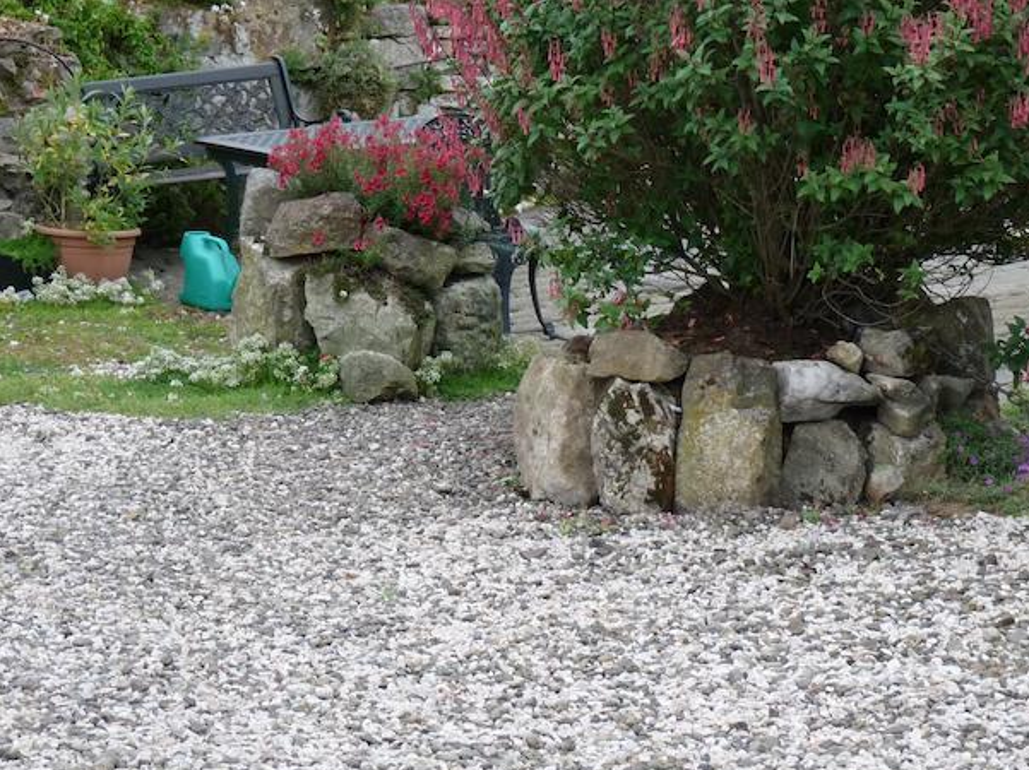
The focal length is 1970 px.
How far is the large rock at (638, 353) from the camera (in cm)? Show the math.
Opposite edges: (588, 350), (689, 361)
True span ≈ 27.1 cm
Span in the image = √((689 − 588)² + (361 − 350)²) = 102 px
Depth = focal length × true span ÷ span in the image = 1970 × 27.1 ÷ 102 = 523.4 cm
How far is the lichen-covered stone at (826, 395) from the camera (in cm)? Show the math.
Opposite edges: (779, 403), (876, 389)
True span ≈ 25.9 cm
Span in the image = √((876 − 779)² + (403 − 389)²) = 98 px
Depth = focal length × true span ÷ span in the image = 1970 × 25.9 ÷ 98 = 520.6 cm
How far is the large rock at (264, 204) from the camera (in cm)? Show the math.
Opposite edges: (266, 168), (256, 240)
True span ≈ 29.2 cm
Span in the image = √((266 − 256)² + (240 − 168)²) = 73 px
Depth = focal length × true span ÷ span in the image = 1970 × 29.2 ÷ 73 = 788.0 cm
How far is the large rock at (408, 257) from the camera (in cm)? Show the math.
Opposite edges: (372, 239), (454, 266)
True span ≈ 30.8 cm
Span in the image = √((454 − 372)² + (266 − 239)²) = 86 px
Depth = focal length × true span ÷ span in the image = 1970 × 30.8 ÷ 86 = 705.5 cm
